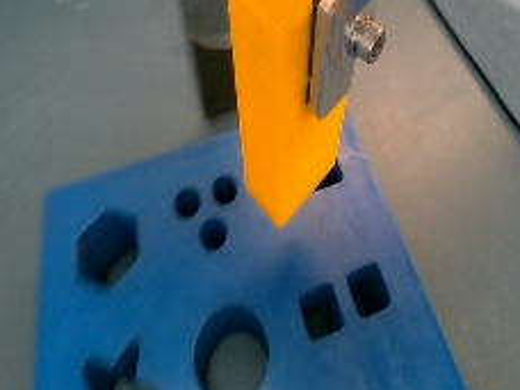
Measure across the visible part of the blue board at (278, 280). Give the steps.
True span ≈ 23.7 cm
Opposite edges: (42, 280), (418, 280)
Span in pixels = 418 − 42 = 376 px
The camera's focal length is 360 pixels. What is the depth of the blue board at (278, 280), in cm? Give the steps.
Depth = focal length × true span / span in pixels = 360 × 23.7 / 376 = 22.7 cm
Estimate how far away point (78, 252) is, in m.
0.23
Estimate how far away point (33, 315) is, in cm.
25.9
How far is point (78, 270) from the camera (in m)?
0.23
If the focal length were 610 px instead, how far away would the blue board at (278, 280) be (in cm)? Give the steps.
Depth = focal length × true span / span in pixels = 610 × 23.7 / 376 = 38.4 cm
